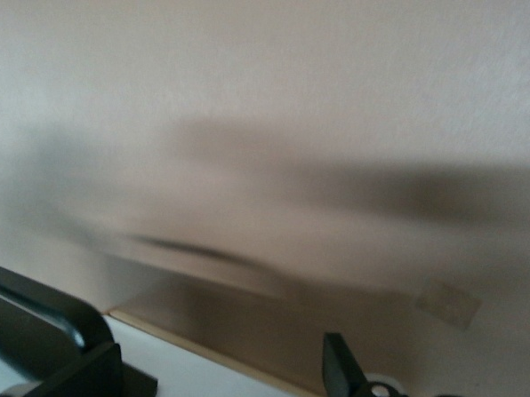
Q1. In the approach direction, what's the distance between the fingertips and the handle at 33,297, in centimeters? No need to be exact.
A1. 5 cm

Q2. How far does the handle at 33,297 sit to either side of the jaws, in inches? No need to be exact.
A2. Left by 5 in

